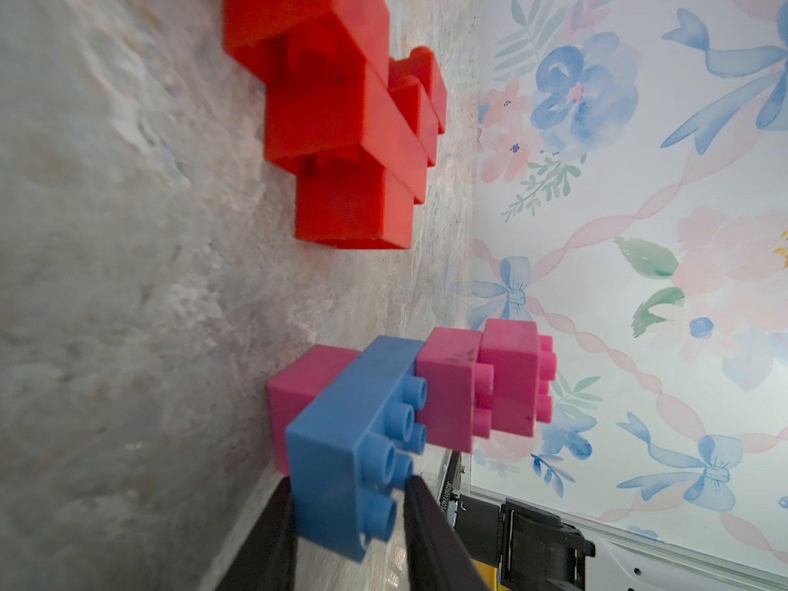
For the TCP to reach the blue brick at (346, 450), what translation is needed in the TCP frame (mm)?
Left by 1 mm, then up by 29 mm, then back by 13 mm
